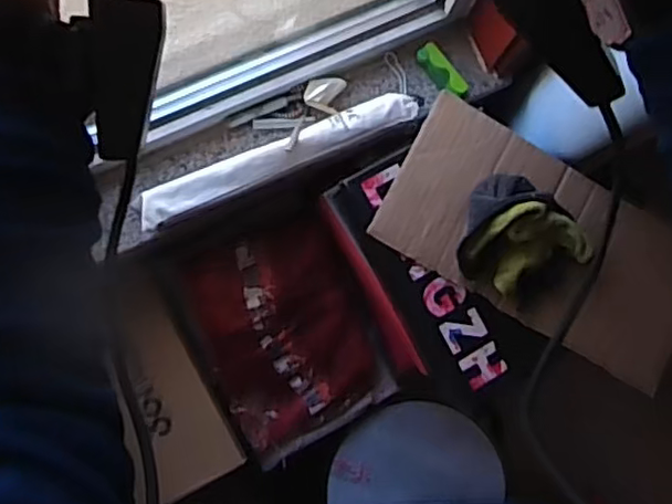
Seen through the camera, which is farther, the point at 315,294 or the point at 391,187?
the point at 315,294

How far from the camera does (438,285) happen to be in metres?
0.765

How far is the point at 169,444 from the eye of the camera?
0.943 meters

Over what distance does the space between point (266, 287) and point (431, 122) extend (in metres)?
0.331

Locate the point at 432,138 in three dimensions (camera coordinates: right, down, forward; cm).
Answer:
(10.8, -12.6, 76.9)

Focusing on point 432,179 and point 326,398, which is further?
point 326,398

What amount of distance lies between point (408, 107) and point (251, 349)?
0.394 metres

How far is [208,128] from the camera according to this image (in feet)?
2.746

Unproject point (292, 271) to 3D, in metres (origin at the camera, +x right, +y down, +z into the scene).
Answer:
(-0.060, 0.027, 0.965)

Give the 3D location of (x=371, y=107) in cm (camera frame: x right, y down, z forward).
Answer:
(4.4, -17.3, 83.4)

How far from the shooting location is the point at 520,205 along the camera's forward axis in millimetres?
723

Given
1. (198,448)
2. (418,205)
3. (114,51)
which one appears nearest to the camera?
(114,51)

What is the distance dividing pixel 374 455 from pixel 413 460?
0.063 m

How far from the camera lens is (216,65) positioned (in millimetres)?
838

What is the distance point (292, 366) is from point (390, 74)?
1.386ft

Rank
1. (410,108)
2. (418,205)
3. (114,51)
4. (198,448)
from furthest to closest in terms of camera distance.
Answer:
(198,448) → (410,108) → (418,205) → (114,51)

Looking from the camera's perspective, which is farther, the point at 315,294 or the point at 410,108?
the point at 315,294

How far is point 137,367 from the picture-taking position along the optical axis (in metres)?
0.940

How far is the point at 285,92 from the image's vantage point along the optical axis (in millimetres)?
841

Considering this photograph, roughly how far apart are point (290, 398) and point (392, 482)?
0.724 feet

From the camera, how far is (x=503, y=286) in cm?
75.0

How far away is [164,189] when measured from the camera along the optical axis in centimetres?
81.2

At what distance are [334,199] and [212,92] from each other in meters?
0.188
